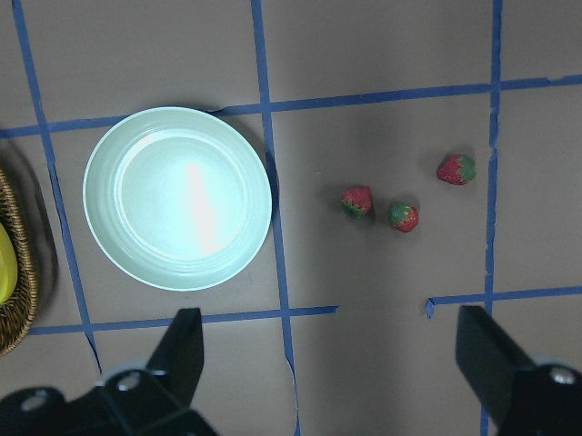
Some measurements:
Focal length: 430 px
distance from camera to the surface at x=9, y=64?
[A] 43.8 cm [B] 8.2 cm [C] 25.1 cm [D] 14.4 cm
A
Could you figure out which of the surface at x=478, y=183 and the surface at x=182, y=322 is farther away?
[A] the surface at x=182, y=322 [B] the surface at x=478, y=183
B
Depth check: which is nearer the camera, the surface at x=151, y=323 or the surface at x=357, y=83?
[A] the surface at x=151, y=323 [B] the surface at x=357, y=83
B
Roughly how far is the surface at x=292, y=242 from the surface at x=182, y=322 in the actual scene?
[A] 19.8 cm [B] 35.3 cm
B
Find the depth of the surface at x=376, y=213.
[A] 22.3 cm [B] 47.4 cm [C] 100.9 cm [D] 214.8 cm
B
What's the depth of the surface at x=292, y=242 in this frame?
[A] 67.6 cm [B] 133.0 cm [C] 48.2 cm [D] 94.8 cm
C
